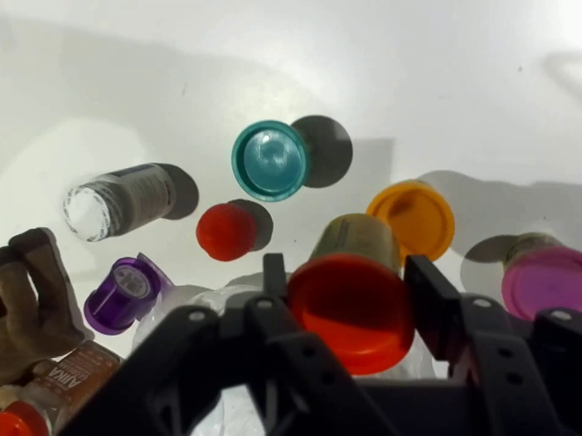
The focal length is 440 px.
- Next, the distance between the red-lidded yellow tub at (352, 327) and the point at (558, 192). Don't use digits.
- eight inches
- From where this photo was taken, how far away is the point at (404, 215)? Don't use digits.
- eleven inches
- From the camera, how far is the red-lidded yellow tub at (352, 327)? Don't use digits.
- six inches
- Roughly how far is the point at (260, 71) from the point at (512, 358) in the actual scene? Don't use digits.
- eleven inches
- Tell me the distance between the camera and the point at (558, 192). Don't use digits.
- eleven inches
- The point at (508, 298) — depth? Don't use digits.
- ten inches
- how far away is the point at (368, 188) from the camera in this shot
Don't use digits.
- thirteen inches
